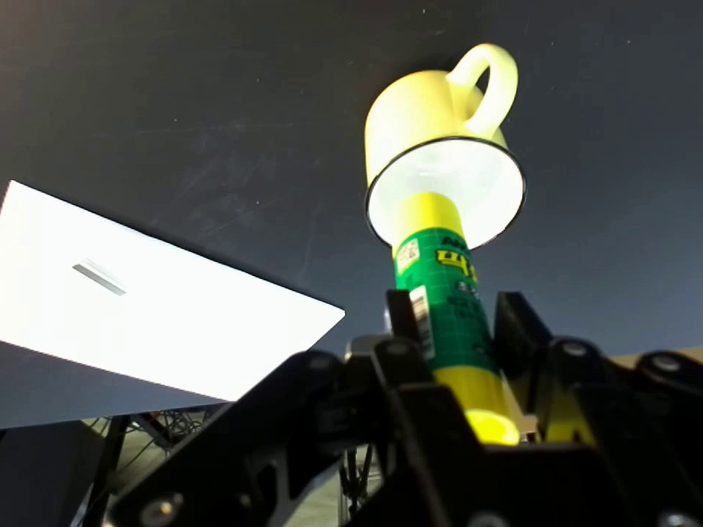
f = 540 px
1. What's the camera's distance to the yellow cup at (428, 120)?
Depth: 306 millimetres.
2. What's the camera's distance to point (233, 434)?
Depth: 96 millimetres.
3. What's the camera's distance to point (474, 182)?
Depth: 310 millimetres.
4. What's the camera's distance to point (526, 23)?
Depth: 332 millimetres.
